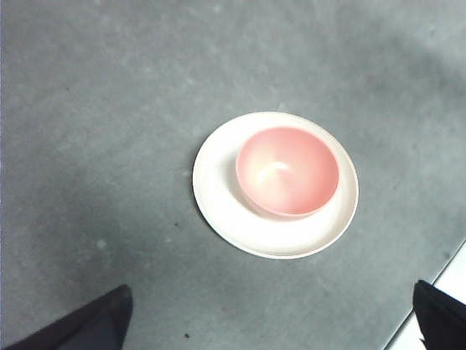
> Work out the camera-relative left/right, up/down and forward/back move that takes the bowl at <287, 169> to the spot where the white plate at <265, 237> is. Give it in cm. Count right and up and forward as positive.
(-3, -8, -5)
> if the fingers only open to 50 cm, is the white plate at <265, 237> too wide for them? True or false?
false
